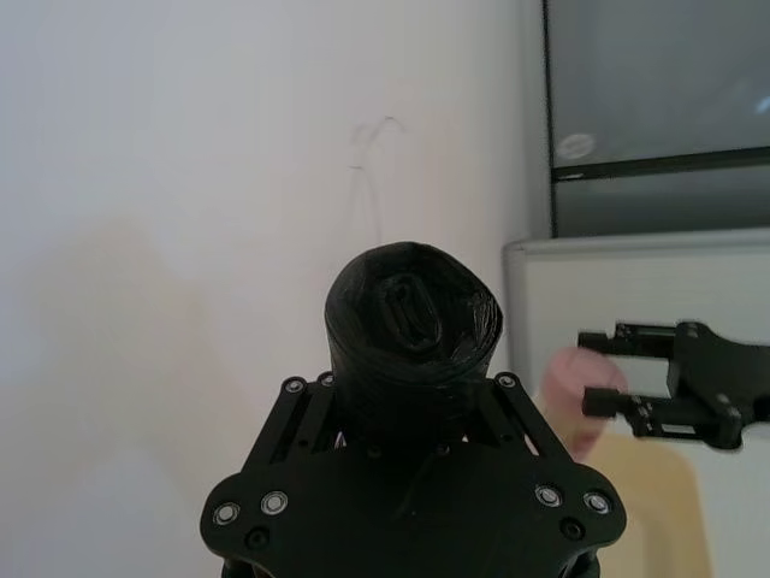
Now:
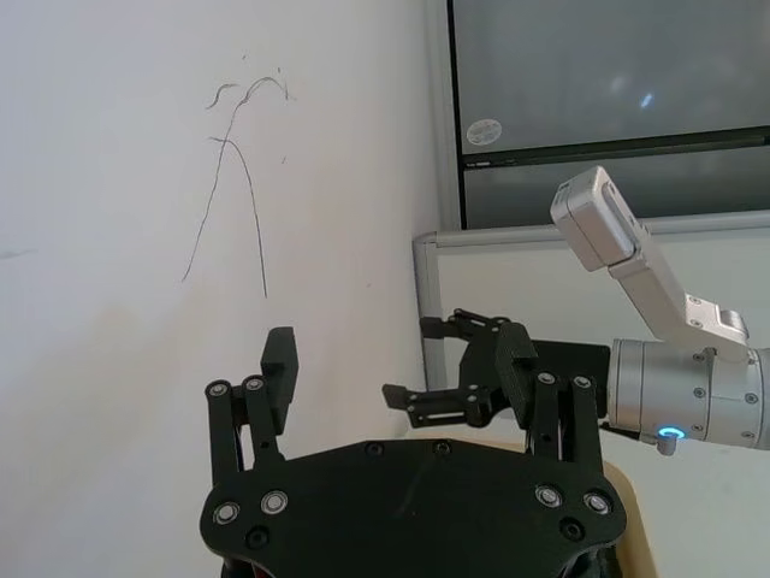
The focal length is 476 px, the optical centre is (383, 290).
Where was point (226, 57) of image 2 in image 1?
[362, 107]
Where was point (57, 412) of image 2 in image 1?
[259, 348]
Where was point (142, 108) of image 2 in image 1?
[312, 150]
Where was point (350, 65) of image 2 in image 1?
[451, 97]
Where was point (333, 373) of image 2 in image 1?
hidden
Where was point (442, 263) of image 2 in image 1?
[531, 268]
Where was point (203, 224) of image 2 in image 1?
[343, 229]
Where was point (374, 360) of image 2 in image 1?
hidden
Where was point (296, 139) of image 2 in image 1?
[407, 163]
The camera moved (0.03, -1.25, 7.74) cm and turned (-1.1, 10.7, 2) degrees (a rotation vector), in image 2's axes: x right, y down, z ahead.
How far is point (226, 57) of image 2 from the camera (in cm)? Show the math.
In image 1: (362, 107)
Lens distortion: small
Corrected for the turn = (362, 107) rotated by (1.1, -10.7, -2) degrees = (264, 94)
Disparity in x = 264 - 226 = 38 px
Pixels from centre = 264 - 383 = -119 px
Depth = (focal length * move right - pixels from centre * move ahead) / disparity = (476 * 0.03 - (-119) * 7.74) / 38 = (14.28 - (-921.06)) / 38 = 935.34 / 38 = 24.6 cm
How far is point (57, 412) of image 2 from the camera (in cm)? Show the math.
In image 1: (259, 348)
Lens distortion: small
Corrected for the turn = (259, 348) rotated by (1.1, -10.7, -2) degrees = (161, 349)
Disparity in x = 161 - 57 = 104 px
Pixels from centre = 161 - 383 = -222 px
Depth = (focal length * move right - pixels from centre * move ahead) / disparity = (476 * 0.03 - (-222) * 7.74) / 104 = (14.28 - (-1718.28)) / 104 = 1732.56 / 104 = 16.7 cm
